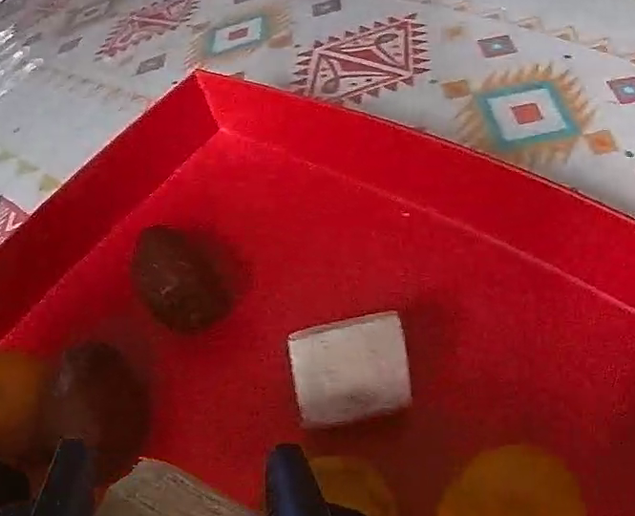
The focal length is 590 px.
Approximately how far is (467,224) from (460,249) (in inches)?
0.40

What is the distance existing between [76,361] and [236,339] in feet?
0.174

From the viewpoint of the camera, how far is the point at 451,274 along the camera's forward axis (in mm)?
191

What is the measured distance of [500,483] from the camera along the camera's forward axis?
0.384ft

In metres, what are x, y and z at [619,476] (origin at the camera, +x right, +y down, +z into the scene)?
(0.086, 0.056, 0.139)

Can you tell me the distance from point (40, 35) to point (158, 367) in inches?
15.24

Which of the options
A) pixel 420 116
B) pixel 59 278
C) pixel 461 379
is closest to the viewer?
pixel 461 379

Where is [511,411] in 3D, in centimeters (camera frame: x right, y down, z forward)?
(5.7, 4.2, 15.8)

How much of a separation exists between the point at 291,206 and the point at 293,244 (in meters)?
0.019

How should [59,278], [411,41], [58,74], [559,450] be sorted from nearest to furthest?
1. [559,450]
2. [59,278]
3. [411,41]
4. [58,74]

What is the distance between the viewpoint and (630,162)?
0.212 m

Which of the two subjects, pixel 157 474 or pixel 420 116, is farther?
pixel 420 116

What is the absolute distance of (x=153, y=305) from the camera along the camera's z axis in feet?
0.618

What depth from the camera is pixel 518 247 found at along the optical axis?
0.190 meters

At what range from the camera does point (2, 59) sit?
43.4cm

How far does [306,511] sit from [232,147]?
7.55 inches

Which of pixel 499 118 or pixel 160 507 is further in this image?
pixel 499 118

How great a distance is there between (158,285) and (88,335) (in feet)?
0.142

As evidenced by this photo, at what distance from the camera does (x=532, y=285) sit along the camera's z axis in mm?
182

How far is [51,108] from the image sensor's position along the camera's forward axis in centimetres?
34.3

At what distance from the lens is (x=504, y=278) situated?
186mm

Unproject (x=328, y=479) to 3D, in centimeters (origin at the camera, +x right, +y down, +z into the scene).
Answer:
(0.4, 5.1, 12.9)

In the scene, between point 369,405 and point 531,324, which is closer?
point 369,405
